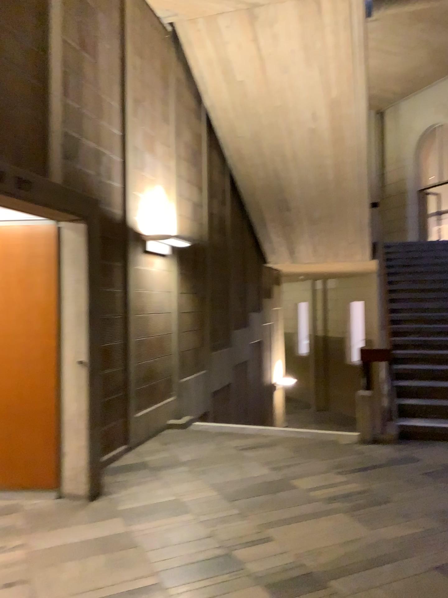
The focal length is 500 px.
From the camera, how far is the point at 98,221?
15.2 feet

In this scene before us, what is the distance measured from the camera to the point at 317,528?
314 centimetres

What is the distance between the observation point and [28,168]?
3.65 metres

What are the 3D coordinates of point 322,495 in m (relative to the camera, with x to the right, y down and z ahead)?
(0.73, 1.49, 3.68)

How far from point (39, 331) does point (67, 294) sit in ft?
1.17

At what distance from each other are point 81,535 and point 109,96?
391 cm

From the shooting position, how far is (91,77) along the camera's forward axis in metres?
4.57

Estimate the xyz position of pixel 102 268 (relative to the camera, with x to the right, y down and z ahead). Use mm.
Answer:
(-1145, -226, 4738)

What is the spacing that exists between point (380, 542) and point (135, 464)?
2.30 m

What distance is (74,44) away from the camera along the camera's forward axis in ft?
14.1

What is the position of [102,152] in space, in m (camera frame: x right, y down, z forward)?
(-1.15, -1.35, 4.78)

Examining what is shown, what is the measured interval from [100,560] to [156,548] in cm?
32

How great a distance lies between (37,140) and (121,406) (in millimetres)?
2618

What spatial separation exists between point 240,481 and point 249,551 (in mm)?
1149

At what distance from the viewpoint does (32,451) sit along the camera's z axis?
370cm

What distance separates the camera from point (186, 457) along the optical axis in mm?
4656

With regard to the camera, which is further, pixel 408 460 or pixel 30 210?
pixel 408 460

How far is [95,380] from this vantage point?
464cm

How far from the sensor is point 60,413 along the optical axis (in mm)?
3678
